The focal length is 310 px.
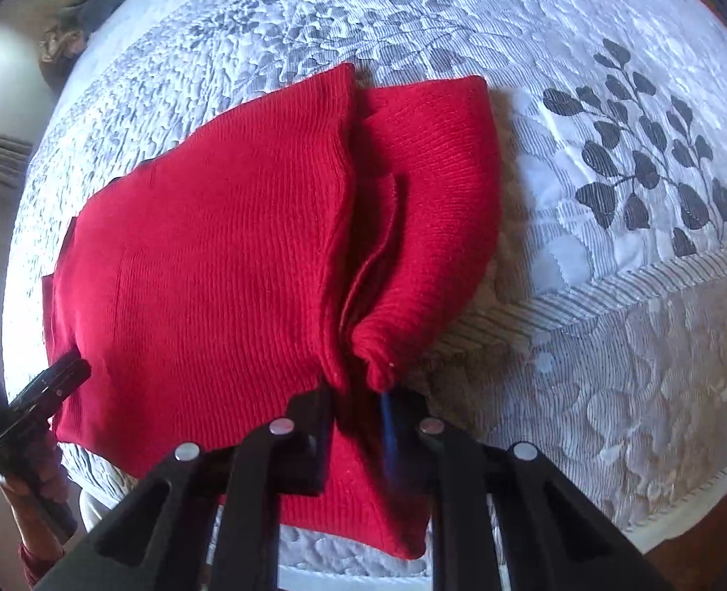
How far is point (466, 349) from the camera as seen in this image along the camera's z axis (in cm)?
13.0

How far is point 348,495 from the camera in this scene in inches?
4.65

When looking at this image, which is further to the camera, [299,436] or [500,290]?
[500,290]

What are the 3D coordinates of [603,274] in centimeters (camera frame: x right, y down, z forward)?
(11.3, -1.0, 11.2)

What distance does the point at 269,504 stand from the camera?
5.4cm

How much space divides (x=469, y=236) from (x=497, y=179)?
33mm

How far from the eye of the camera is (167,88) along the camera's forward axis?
0.261 m

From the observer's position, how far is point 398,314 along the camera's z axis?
10.7 centimetres

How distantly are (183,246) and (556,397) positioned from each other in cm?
22.5

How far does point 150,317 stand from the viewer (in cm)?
16.9

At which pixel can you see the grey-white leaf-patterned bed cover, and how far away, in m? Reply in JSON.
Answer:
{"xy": [605, 316], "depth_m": 0.111}

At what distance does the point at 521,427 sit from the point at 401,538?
0.242 ft

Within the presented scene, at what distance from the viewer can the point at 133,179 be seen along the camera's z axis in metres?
0.218

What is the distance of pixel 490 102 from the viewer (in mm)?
131

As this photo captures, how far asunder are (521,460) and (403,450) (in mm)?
33

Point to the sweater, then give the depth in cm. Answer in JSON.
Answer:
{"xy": [214, 266], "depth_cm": 15.7}

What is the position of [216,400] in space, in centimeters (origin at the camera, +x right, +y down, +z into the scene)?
(-7.6, 5.5, 14.1)

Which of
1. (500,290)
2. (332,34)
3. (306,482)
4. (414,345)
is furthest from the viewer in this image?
(332,34)

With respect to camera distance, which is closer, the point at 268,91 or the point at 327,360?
the point at 327,360
